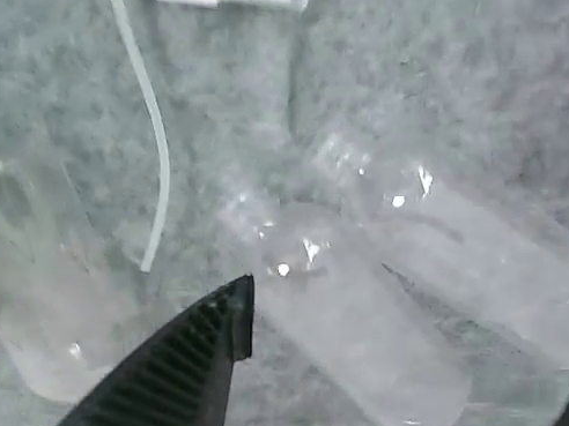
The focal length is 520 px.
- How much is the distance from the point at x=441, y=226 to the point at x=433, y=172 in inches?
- 0.9 inches.
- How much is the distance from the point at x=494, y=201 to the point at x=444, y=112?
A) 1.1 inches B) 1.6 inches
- B)
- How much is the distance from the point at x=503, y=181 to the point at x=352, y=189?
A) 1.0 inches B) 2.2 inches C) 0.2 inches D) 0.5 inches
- B)
